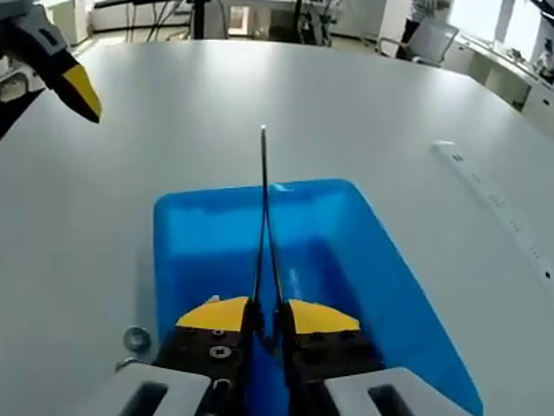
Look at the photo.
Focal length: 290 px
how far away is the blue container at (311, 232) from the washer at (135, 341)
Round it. about 13 cm
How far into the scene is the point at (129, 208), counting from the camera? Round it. about 21 cm
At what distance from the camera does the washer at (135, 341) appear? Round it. about 14 cm
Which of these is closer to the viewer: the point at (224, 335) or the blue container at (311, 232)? the point at (224, 335)
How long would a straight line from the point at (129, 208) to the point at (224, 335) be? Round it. about 16 cm
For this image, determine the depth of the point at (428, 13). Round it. about 206 cm
